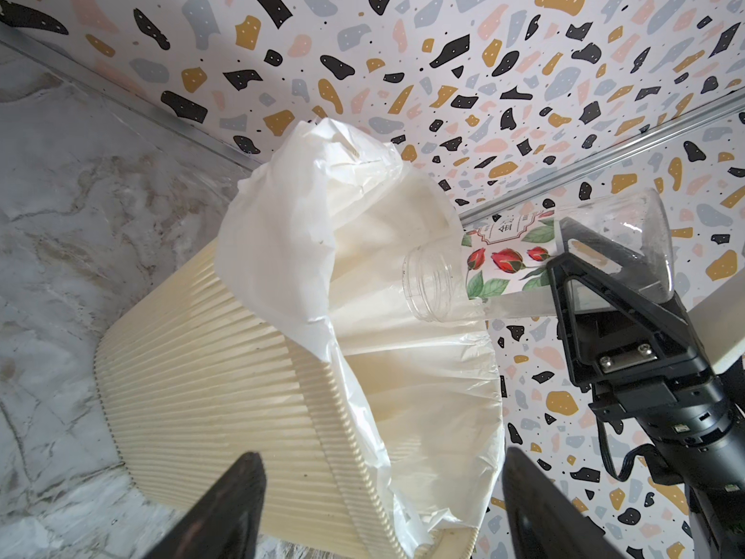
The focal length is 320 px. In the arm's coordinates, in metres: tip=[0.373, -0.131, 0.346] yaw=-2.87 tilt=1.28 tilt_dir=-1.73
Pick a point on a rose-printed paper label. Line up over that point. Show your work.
Rose-printed paper label: at (501, 259)
Going straight down, the gripper lands at: (41, 495)
Error right in the image ≈ 0.075 m
Error up in the image ≈ 0.106 m
Image right, in the arm's axes = (cos(yaw), sin(yaw)) = (cos(-2.87), sin(-2.87)) = (-0.963, -0.268)
Image up, in the arm's axes = (-sin(yaw), cos(yaw)) = (0.268, -0.963)
Move = error right × image right + error up × image up = 0.075 × (-0.963, -0.268) + 0.106 × (0.268, -0.963) = (-0.044, -0.122) m
New position = tip + move = (0.373, -0.131) + (-0.044, -0.122) = (0.329, -0.253) m
Length of the move = √((-0.044)² + (-0.122)²) = 0.130 m
Lined up already (within 0.02 m)? 0.130 ≥ 0.02, so no
